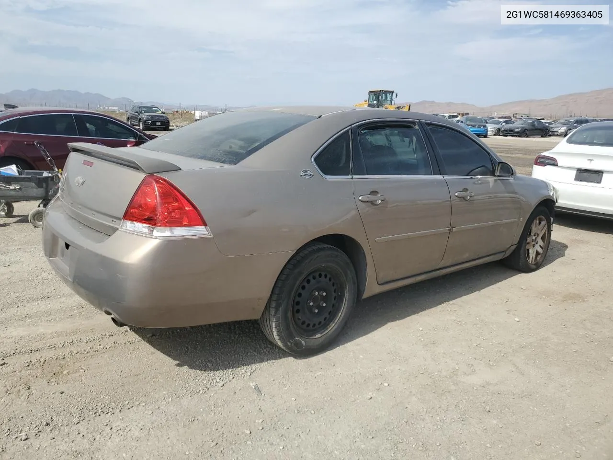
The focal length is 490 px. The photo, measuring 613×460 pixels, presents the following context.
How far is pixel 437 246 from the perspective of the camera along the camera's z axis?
4.02 m

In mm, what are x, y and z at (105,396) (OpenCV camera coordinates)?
(-1133, 937, 2760)

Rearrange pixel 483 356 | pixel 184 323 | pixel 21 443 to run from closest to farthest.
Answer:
pixel 21 443, pixel 184 323, pixel 483 356

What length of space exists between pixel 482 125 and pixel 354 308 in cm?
3690

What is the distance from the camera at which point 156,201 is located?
8.58 feet

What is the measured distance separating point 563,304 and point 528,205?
3.45ft

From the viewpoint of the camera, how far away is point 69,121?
8523 mm

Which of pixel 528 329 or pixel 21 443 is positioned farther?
pixel 528 329

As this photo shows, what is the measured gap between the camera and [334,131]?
342 centimetres

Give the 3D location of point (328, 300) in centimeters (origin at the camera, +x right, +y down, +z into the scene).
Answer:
(15, 49, 337)

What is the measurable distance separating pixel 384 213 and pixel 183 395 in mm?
1804

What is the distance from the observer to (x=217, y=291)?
109 inches

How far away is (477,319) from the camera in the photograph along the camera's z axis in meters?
4.06

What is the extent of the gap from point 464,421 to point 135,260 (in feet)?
6.55

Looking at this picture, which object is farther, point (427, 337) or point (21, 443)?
point (427, 337)

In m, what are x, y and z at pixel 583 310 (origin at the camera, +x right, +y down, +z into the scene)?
(2.47, 0.72, 4.39)

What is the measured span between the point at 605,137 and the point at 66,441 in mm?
7854

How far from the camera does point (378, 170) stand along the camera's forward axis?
361cm

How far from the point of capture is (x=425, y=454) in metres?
2.46

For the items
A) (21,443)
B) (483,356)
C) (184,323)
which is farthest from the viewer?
(483,356)

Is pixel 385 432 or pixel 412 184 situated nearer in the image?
pixel 385 432

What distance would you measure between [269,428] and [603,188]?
6.13 metres

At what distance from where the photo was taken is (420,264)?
156 inches
